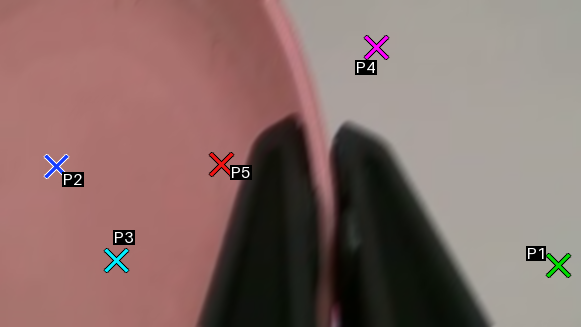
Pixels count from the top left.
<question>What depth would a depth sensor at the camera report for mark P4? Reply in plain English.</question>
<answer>The camera sees mark P4 at a depth of 0.613 m.</answer>
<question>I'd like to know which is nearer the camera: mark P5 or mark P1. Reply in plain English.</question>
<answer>When mark P5 and mark P1 are compared by distance to the camera, the closer is mark P5.</answer>
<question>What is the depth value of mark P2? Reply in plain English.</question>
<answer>The image puts mark P2 at a depth of 0.165 m.</answer>
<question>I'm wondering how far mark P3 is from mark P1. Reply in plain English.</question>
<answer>As the crow flies, mark P1 to mark P3 is 0.304 m.</answer>
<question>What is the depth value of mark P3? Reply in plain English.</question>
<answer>Measured from the camera, mark P3 is 0.154 m away.</answer>
